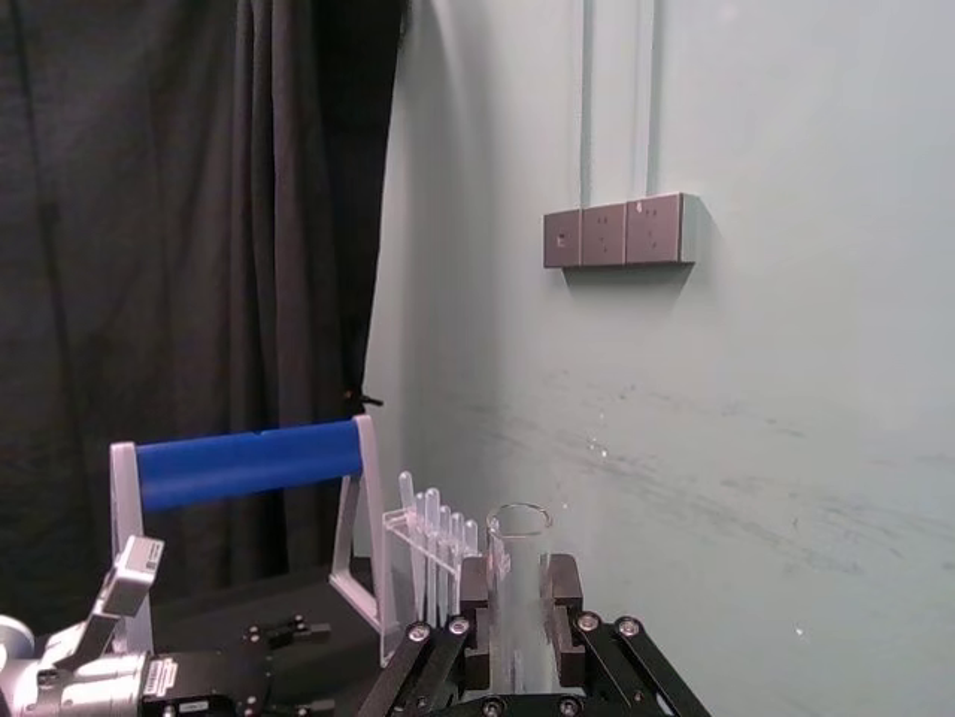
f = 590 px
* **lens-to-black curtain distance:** 121.3 cm
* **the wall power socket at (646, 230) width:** 8.9 cm
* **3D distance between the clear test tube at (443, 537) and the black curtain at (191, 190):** 97.8 cm
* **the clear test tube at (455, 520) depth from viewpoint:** 60.6 cm
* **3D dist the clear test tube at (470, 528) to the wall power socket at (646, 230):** 48.0 cm
